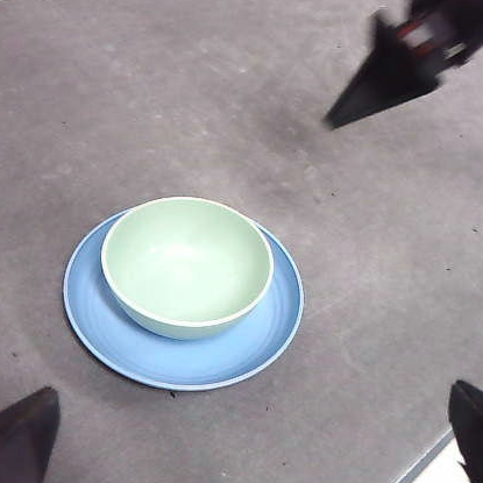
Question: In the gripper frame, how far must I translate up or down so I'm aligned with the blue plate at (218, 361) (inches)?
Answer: You'd move 5.8 inches down.

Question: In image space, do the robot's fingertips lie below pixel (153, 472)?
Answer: No.

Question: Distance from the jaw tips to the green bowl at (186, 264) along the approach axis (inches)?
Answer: Close to 13.7 inches.

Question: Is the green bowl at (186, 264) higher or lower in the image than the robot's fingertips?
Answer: The green bowl at (186, 264) is higher in the image.

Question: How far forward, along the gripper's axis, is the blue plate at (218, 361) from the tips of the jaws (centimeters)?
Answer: The blue plate at (218, 361): 27.0 centimeters.

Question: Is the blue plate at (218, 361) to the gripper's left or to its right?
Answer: Left, I think.

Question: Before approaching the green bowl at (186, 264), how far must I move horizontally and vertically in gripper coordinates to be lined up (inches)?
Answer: It's 2.5 inches to the left and 3.6 inches down in the gripper's frame.

